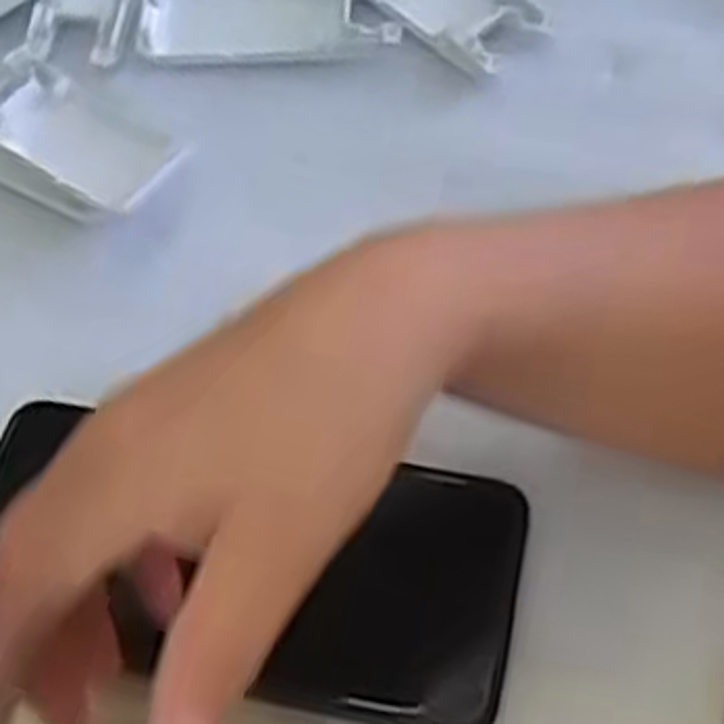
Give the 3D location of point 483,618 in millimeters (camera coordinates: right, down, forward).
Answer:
(37, 78, 408)

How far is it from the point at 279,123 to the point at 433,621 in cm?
19.0

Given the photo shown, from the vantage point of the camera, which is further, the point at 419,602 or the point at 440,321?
the point at 419,602

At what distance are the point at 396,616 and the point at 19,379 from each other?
0.15 m

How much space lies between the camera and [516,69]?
0.49 m

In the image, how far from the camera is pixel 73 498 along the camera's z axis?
305 mm

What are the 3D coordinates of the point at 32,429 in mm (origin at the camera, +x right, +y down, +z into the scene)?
(-106, 22, 423)

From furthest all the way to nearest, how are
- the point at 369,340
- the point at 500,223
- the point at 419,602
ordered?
the point at 419,602 > the point at 500,223 > the point at 369,340

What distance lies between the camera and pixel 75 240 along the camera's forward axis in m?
0.47

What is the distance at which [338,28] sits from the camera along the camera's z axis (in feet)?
1.66

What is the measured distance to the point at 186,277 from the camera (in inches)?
18.16

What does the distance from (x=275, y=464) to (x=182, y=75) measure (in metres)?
0.25

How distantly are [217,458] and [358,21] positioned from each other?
0.907ft

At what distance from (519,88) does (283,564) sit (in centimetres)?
24.9

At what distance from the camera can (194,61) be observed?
20.02 inches

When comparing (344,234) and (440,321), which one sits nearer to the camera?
(440,321)

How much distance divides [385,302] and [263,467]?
0.05 meters

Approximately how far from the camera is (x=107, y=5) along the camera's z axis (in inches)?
20.14

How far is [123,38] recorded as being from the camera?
50.8 centimetres

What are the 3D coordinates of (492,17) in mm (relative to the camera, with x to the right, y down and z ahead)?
(50, -133, 500)

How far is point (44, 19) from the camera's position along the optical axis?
0.52 m

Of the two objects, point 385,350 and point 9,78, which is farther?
point 9,78

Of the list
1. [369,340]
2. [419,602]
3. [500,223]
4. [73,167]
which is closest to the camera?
[369,340]
